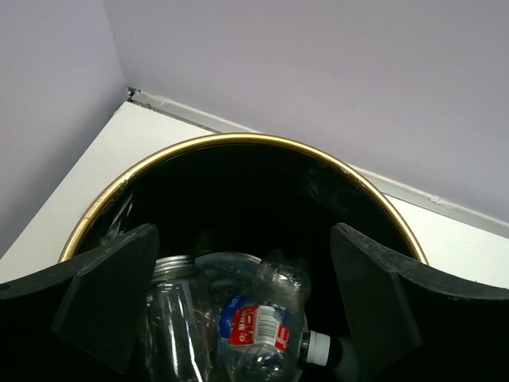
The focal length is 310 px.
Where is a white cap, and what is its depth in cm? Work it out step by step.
Pixel: (319, 341)
Opposite edges: (316, 364), (320, 333)
Size in the image = √((320 − 316)² + (364 − 333)²) = 31 px
True size ≈ 3.0 cm
Depth = focal length × true size ÷ size in the image = 310 × 3.0 ÷ 31 = 30.0 cm
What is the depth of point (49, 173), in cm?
47.4
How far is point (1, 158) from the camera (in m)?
0.381
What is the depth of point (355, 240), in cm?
11.8
